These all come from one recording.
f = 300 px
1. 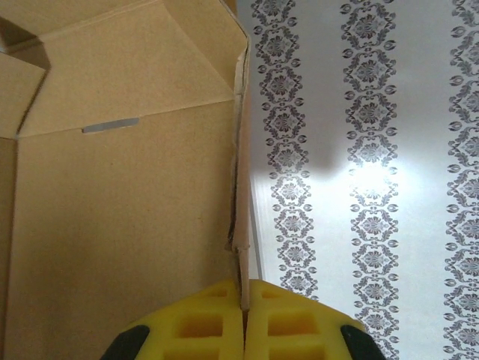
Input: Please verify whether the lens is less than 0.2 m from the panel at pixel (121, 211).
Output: yes
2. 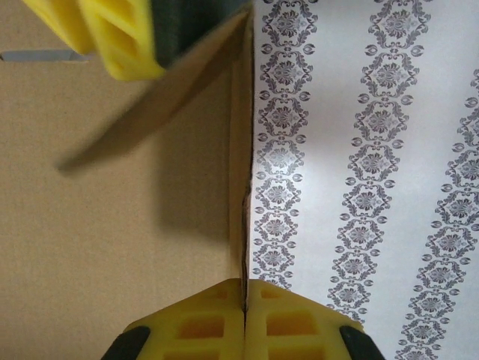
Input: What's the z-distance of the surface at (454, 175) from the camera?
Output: Roughly 0.41 m.
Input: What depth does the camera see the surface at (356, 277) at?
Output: 0.49 m.
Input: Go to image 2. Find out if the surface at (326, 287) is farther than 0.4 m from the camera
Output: yes
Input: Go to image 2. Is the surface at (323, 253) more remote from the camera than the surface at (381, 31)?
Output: yes
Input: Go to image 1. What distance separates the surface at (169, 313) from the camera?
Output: Looks like 0.07 m.
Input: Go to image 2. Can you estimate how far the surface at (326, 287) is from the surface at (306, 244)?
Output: Roughly 0.09 m in a straight line.
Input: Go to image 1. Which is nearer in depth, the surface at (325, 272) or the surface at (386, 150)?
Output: That's the surface at (386, 150).
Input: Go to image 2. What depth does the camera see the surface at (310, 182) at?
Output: 0.45 m from the camera.
